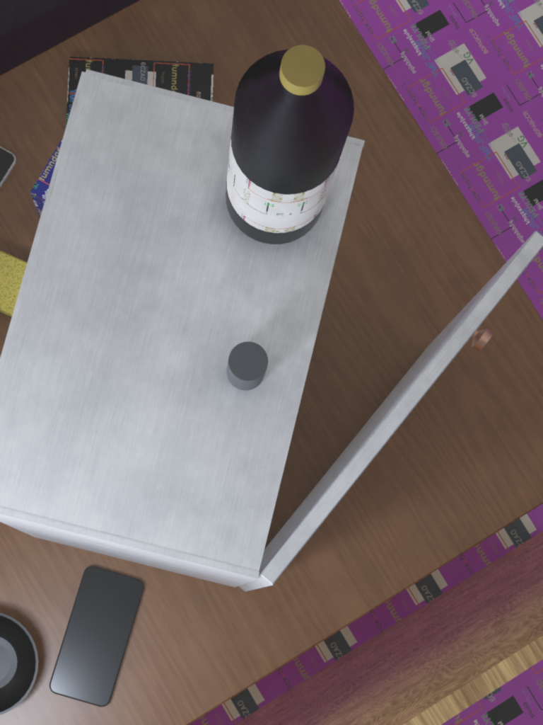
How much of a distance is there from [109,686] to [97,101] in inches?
31.01

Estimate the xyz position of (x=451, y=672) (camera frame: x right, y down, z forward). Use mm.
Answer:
(196, 338, 1545)

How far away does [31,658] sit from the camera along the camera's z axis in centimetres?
172.3

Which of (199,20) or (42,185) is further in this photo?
(199,20)

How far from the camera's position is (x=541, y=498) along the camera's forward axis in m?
1.819

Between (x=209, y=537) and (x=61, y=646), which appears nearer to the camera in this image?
(x=209, y=537)

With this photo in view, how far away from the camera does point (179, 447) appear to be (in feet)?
4.007

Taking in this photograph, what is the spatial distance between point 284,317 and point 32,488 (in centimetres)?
26.4

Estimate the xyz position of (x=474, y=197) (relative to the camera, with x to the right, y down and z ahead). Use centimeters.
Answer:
(36.8, -29.9, 257.1)

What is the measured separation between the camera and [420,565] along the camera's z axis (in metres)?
1.795

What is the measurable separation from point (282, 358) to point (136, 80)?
0.752m

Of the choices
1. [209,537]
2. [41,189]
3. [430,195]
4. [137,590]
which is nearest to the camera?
[209,537]

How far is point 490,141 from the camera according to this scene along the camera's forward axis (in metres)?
2.591

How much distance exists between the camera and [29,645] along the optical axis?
1724 millimetres

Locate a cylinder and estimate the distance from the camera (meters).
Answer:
(247, 365), 1.182 meters

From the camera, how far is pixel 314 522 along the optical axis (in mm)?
1218

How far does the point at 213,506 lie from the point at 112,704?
62.4 cm

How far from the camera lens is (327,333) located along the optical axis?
6.032ft
